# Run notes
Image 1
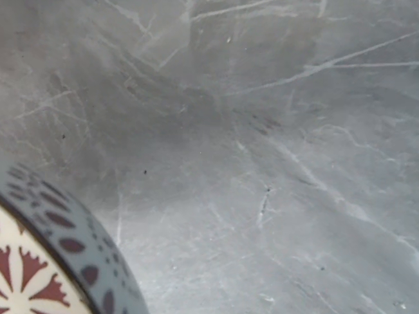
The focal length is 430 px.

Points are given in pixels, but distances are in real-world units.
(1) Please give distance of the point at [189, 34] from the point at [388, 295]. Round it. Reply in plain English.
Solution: About 15 centimetres, straight-line.
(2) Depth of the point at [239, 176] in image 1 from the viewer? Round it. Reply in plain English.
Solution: Estimated at 22 centimetres.
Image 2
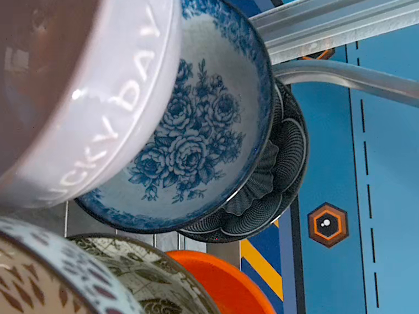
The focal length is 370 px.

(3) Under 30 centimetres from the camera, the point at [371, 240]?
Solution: no
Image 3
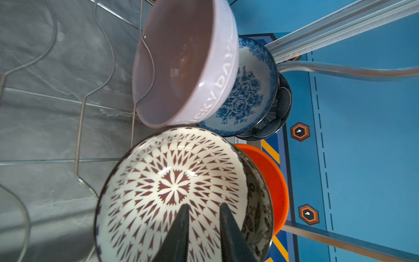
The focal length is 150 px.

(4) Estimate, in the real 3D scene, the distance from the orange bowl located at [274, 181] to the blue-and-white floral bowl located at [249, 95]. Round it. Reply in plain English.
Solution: Straight line: 11 centimetres.
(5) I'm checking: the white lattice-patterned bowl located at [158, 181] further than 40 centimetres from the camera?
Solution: no
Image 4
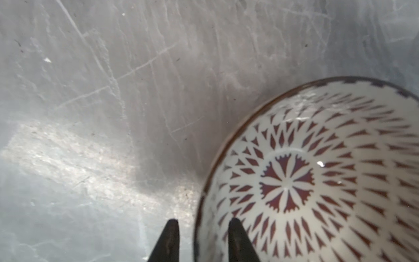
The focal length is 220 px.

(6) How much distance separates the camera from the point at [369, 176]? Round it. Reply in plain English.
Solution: I'd say 12 centimetres.
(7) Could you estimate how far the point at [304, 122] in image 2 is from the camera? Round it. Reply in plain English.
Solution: Approximately 25 centimetres.
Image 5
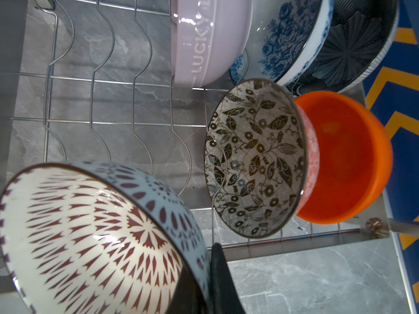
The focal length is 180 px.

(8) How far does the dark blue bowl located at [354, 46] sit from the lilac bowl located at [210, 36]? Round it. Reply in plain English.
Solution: Estimated: 20 centimetres.
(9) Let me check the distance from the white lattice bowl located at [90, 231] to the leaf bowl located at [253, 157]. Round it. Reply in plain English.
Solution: The distance is about 16 centimetres.
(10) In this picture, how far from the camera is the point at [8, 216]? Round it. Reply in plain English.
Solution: Looks like 9 centimetres.
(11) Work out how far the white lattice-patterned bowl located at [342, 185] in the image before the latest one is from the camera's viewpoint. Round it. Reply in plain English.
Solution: Maybe 13 centimetres.
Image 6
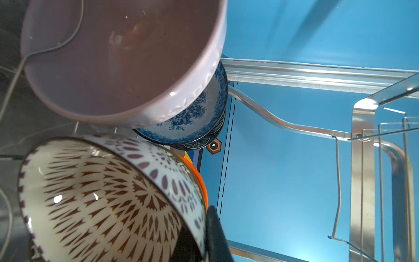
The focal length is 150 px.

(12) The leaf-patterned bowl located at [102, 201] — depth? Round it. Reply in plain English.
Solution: It's 12 centimetres away.
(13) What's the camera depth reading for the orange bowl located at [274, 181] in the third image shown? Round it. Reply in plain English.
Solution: 18 centimetres.
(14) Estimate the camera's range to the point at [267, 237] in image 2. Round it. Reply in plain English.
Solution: Close to 46 centimetres.
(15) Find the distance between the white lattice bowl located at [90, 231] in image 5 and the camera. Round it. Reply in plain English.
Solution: Maybe 12 centimetres.
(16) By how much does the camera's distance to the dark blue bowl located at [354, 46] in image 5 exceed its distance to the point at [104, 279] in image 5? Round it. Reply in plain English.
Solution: Looks like 9 centimetres.
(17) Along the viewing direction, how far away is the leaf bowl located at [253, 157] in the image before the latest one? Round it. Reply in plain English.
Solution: 20 centimetres.
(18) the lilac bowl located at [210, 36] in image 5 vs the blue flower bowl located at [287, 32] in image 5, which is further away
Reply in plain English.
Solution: My answer is the blue flower bowl.
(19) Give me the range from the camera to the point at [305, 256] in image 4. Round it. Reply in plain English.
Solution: Roughly 14 centimetres from the viewpoint.
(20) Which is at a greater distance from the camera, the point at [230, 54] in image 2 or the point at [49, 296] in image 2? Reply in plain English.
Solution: The point at [230, 54] in image 2 sits farther back.
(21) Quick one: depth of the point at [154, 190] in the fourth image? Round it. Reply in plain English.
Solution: Approximately 14 centimetres.
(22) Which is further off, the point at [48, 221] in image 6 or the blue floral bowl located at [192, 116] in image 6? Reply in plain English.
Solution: The blue floral bowl located at [192, 116] in image 6 is further.
